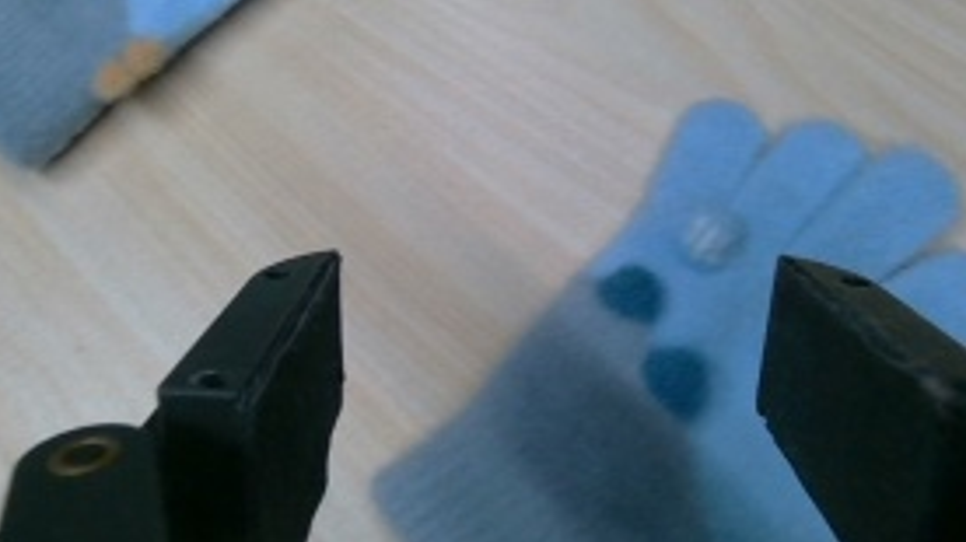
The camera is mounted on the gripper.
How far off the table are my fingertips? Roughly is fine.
The fingertips are 5 centimetres off the table.

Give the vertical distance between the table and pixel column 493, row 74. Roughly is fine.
Measured up from the table, pixel column 493, row 74 is at 0 centimetres.

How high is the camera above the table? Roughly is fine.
The camera is 16 centimetres above the table.

